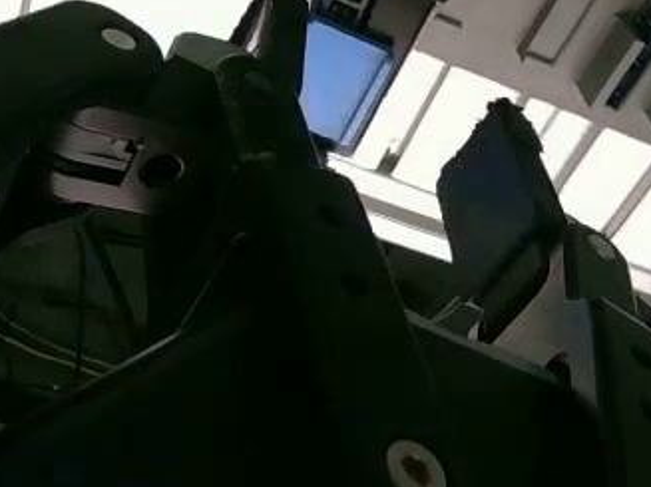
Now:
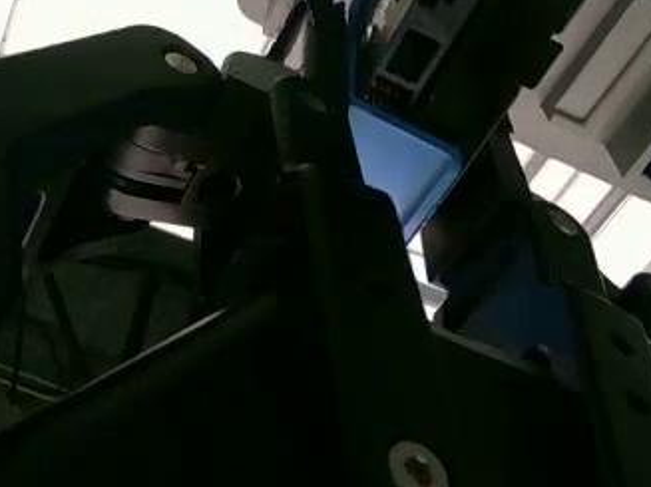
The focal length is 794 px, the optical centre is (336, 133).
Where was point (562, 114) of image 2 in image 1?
[533, 56]
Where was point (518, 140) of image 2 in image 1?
[504, 85]
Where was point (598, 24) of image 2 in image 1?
out of view
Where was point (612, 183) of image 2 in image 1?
[587, 118]
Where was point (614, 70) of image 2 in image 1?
[575, 15]
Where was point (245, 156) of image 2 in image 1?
moved
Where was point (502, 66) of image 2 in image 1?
out of view
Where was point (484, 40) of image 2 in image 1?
out of view
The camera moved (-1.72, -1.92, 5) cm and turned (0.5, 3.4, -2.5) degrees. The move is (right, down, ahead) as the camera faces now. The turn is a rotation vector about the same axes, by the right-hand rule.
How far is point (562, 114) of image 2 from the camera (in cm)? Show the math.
Match in image 1: (533, 56)
Lens distortion: small
With the camera's turn undone = (533, 56) rotated by (-0.5, -3.4, 2.5) degrees = (486, 71)
Disparity in x = 486 - 562 = -76 px
Pixels from centre = 486 - 336 = 150 px
Depth = (focal length * move right - pixels from centre * move ahead) / disparity = (794 * (-1.72) - 150 * 5) / (-76) = (-1365.68 - 750) / (-76) = -2115.68 / (-76) = 27.8 cm
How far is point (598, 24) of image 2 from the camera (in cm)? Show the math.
Match in image 1: out of view, so can't triangulate
Estimated depth: about 27.7 cm
